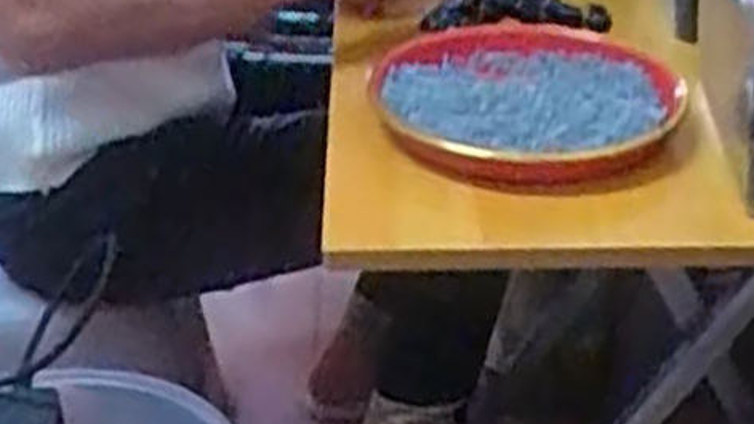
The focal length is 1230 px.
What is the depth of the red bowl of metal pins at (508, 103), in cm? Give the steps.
Edges: (369, 83), (685, 113)
Physical size: about 23.0 cm
Apparent size = sqrt((685 - 369)^2 + (113 - 83)^2) = 317 px
Depth = focal length * physical size / apparent size = 1230 * 23.0 / 317 = 89.2 cm
